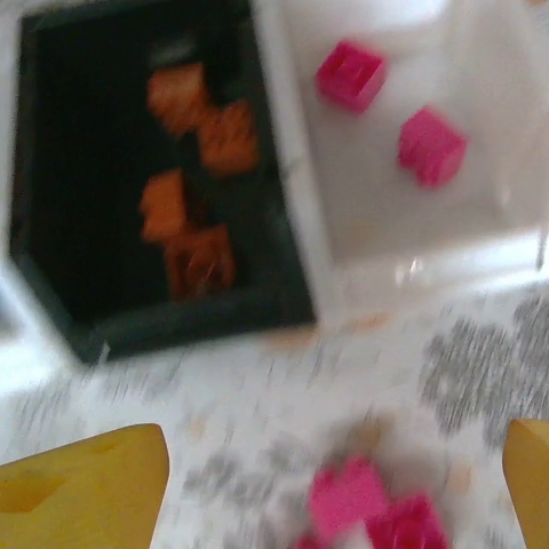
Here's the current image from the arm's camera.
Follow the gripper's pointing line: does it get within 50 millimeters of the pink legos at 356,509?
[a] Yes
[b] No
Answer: b
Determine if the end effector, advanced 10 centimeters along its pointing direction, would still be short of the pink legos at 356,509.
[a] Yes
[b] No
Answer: b
